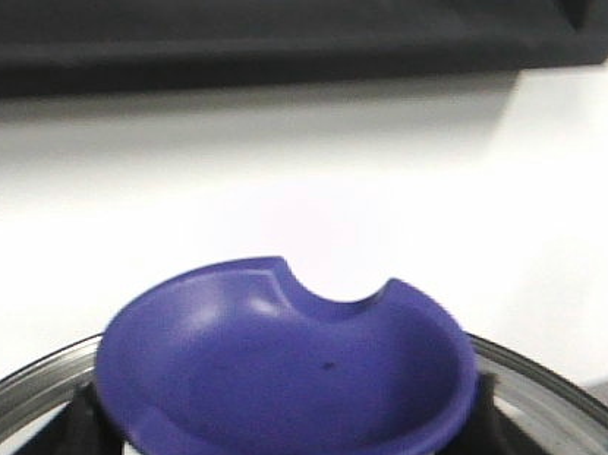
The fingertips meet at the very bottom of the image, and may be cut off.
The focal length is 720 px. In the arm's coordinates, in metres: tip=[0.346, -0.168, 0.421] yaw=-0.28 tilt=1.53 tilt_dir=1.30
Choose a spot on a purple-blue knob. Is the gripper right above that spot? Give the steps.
Purple-blue knob: pixel (287, 397)
Going straight down, the gripper lands at: (282, 433)
Error right in the picture ≈ 0.000 m
Error up in the picture ≈ 0.002 m
Picture right, in the arm's axes = (cos(yaw), sin(yaw)) = (cos(-0.28), sin(-0.28)) = (0.961, -0.276)
Picture up, in the arm's axes = (-sin(yaw), cos(yaw)) = (0.276, 0.961)
Move = error right × picture right + error up × picture up = 0.000 × (0.961, -0.276) + 0.002 × (0.276, 0.961) = (0.001, 0.002) m
Target = tip + move = (0.346, -0.168) + (0.001, 0.002) = (0.347, -0.166) m
Length of the move = √(0.001² + 0.002²) = 0.002 m
Lined up (within 0.02 m)? 0.002 < 0.02, so yes
